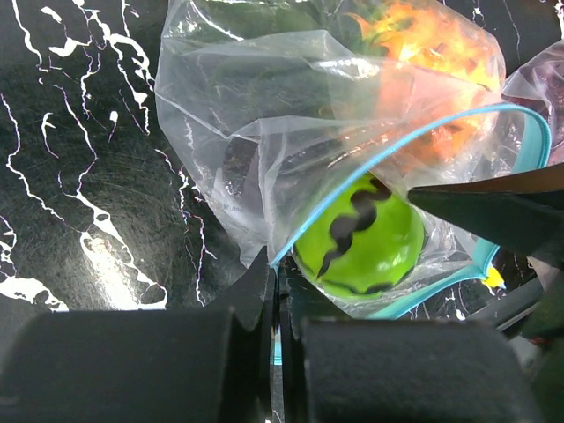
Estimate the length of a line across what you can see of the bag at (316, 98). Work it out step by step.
True size ≈ 19.9 cm
Endpoints: (176, 151), (489, 34)
Size in pixels = √((489 - 176)² + (151 - 34)²) = 334 px
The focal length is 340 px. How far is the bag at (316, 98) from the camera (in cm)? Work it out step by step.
Distance = focal length · true size / size in pixels = 340 · 19.9 / 334 = 20.3 cm
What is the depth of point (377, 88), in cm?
16.5
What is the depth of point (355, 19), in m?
0.178
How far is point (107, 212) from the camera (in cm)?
22.3
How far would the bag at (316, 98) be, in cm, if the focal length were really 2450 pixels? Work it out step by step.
Distance = focal length · true size / size in pixels = 2450 · 19.9 / 334 = 146.0 cm
